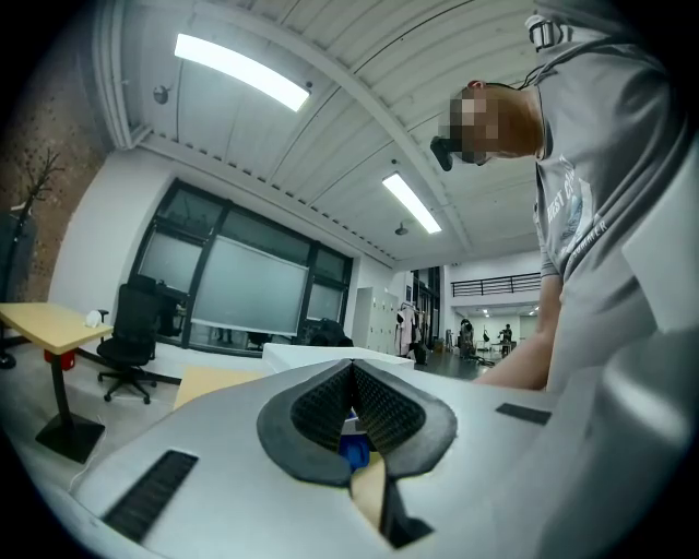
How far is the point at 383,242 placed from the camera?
3650mm

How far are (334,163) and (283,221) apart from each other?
140.1 cm

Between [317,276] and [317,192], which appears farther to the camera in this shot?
[317,276]

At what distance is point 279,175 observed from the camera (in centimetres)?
203.5

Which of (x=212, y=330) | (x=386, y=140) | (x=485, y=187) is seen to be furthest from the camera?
(x=212, y=330)

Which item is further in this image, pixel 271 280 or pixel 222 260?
pixel 271 280

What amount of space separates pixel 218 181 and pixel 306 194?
1351 mm

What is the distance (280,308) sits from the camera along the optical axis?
2.700m

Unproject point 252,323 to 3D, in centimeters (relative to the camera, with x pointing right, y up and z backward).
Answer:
(-159.6, -71.7, -235.3)

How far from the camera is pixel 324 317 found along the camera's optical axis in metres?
3.266

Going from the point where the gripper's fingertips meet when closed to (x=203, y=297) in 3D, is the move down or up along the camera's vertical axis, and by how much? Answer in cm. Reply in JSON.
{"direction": "down", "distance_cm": 21.1}

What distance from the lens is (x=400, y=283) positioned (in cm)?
470.7

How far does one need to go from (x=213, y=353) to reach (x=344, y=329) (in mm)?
2398

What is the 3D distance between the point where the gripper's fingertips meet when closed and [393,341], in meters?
3.679

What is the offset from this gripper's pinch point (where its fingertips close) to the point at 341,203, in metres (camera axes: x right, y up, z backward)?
(-0.194, 1.298, -2.450)

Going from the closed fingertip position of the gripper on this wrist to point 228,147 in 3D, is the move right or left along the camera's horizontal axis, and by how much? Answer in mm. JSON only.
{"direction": "left", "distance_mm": 1634}

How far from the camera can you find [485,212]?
6.887 feet

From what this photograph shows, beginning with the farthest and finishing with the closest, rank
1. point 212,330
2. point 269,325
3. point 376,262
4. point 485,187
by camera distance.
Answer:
point 376,262 > point 269,325 > point 212,330 > point 485,187

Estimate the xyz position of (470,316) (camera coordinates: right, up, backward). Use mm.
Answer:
(5432, -1716, -6578)

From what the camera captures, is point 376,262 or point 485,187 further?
point 376,262

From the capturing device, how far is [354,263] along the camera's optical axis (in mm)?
3766

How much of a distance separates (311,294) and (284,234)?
1.268 m

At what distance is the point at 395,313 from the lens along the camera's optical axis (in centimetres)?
355.8

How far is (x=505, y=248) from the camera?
255.5cm

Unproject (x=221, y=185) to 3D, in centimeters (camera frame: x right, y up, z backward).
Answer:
(-191.0, 137.1, -182.2)

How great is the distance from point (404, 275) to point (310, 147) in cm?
419.4

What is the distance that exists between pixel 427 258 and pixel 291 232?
3171mm
